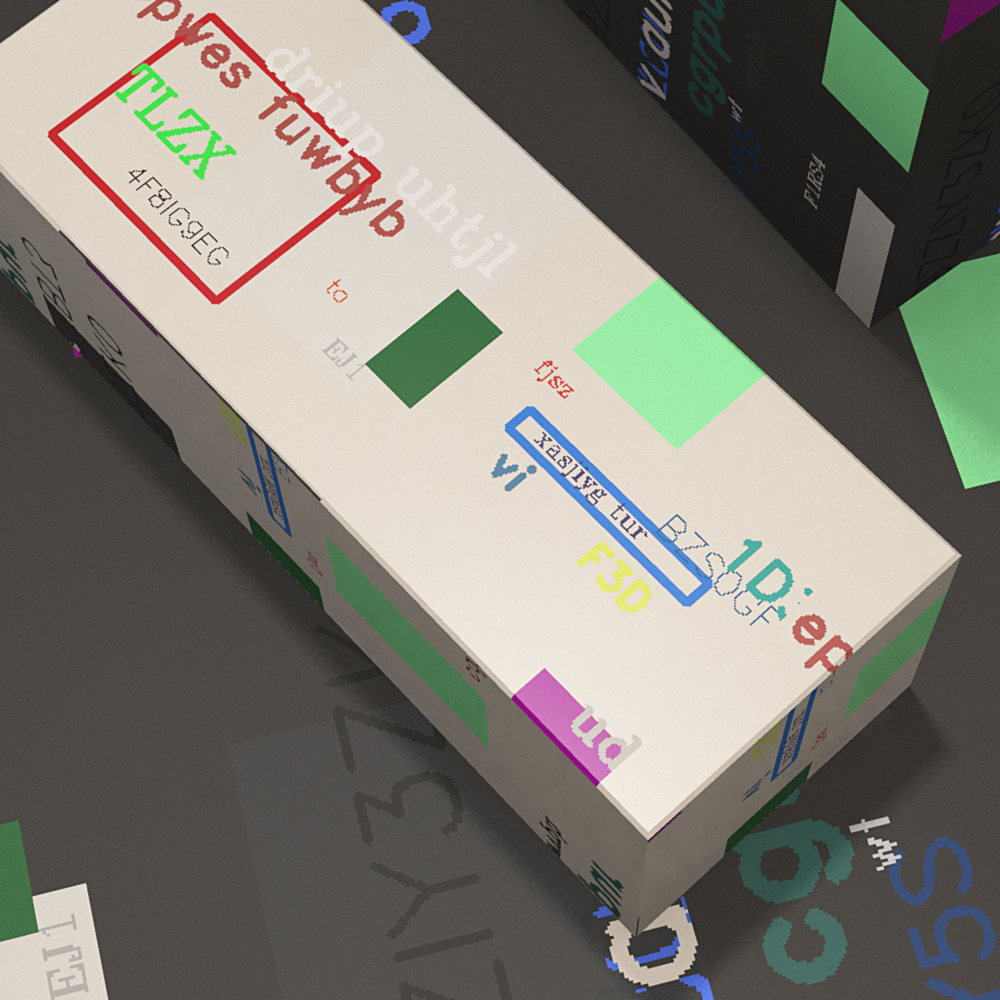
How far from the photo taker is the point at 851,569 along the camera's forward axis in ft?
1.354

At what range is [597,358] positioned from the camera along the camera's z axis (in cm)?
43.0

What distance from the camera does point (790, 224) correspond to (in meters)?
0.507

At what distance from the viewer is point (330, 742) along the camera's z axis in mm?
472

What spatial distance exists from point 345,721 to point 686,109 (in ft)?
0.487

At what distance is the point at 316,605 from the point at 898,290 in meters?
0.133

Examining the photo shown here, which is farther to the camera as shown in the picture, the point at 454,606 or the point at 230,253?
the point at 230,253

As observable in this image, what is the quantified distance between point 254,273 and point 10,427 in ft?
0.287

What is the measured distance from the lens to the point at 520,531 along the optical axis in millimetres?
417

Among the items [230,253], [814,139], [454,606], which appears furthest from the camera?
[814,139]

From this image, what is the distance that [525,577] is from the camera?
413mm

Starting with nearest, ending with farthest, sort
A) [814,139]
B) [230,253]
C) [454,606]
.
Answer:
[454,606]
[230,253]
[814,139]

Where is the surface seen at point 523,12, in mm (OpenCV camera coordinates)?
(5, -106, 538)

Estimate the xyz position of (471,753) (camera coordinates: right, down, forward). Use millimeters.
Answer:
(-5, 47, 461)

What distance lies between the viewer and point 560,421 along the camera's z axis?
1.394 ft

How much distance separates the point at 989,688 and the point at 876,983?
6.2cm

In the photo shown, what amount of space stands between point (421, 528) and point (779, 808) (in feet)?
0.319

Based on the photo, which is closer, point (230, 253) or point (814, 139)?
point (230, 253)

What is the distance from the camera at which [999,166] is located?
0.479 meters

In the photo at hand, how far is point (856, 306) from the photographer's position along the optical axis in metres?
0.503

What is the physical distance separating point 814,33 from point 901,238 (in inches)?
1.89

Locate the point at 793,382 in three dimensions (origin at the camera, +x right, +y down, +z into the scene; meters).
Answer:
(0.060, -0.024, 0.501)
